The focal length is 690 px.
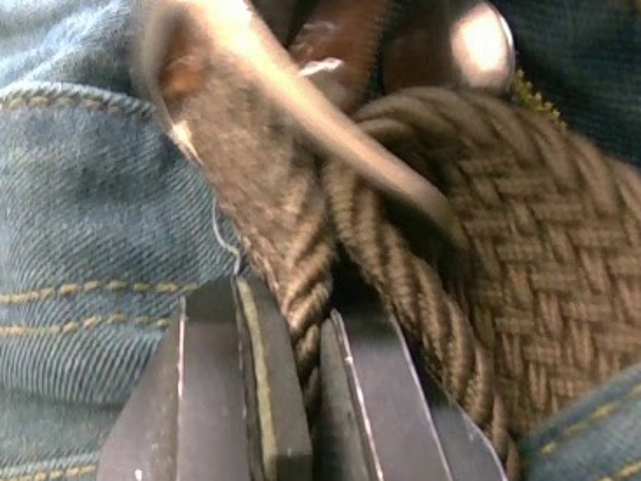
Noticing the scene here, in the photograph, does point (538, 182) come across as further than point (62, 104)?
No

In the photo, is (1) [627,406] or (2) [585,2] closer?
(1) [627,406]

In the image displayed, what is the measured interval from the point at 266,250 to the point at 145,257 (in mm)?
35

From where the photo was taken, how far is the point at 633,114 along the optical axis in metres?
0.098

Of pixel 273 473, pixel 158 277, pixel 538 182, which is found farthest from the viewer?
pixel 158 277

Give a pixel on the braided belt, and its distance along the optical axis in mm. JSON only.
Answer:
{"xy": [509, 312], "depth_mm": 78}

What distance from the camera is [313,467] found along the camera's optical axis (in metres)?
0.067

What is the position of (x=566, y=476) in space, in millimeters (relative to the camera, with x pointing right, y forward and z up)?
(24, 70, -23)

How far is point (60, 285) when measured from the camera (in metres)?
0.103

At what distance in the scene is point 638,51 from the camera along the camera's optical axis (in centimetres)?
9.7

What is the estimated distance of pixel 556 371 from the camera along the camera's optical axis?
0.076 meters

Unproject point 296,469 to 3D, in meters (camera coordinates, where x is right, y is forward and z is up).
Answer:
(-0.002, 0.060, -0.020)

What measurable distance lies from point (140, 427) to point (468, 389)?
0.033 meters

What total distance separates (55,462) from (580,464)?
3.09 inches

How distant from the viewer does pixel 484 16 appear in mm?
92

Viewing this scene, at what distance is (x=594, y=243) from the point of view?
7.7 cm

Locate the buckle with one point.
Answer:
(264,60)

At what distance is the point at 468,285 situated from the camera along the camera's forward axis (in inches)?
3.16
